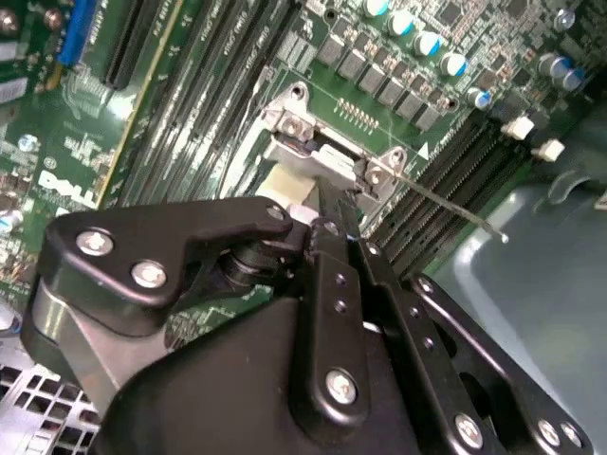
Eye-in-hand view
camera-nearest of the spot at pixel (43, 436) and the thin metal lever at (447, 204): the thin metal lever at (447, 204)
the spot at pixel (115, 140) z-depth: 17.1 centimetres
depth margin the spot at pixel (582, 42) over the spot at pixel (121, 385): 9.8 centimetres
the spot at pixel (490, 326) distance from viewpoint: 17.0 centimetres
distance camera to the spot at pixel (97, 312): 6.5 centimetres
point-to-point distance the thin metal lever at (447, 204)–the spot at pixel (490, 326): 7.0 centimetres
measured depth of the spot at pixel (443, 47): 15.5 centimetres
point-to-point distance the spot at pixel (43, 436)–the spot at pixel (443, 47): 31.1 centimetres
